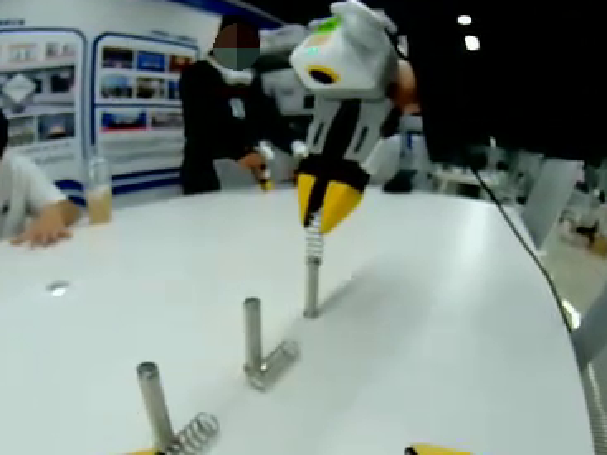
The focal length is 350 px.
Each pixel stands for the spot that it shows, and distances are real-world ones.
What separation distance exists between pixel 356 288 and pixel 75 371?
0.313 metres

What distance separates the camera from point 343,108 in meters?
0.315

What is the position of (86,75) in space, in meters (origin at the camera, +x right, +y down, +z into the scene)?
(-1.352, -1.059, 1.813)

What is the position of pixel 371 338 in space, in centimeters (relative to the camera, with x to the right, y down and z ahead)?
(6.1, 9.7, 29.6)

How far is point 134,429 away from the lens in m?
0.171

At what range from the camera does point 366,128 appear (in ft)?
0.956

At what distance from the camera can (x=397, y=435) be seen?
7.04 inches

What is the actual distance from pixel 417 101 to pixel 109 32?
8.018ft

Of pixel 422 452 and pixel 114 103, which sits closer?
pixel 422 452

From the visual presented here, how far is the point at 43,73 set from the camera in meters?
1.546

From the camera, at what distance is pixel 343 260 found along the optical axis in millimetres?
516

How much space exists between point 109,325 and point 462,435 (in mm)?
322

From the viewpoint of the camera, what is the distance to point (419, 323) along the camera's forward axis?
1.071ft

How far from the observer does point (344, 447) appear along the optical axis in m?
0.170

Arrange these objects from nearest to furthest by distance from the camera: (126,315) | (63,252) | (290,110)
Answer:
1. (126,315)
2. (63,252)
3. (290,110)

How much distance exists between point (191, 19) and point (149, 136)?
1.097 m

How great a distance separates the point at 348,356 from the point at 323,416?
2.95 inches

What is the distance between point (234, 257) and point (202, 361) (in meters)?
0.283

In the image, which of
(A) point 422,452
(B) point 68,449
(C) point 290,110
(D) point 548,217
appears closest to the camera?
(A) point 422,452

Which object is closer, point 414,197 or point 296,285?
point 296,285

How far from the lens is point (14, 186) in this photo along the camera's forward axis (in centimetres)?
78.4

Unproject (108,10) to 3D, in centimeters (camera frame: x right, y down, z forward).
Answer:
(-127.0, -157.7, 181.3)

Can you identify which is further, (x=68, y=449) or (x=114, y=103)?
(x=114, y=103)
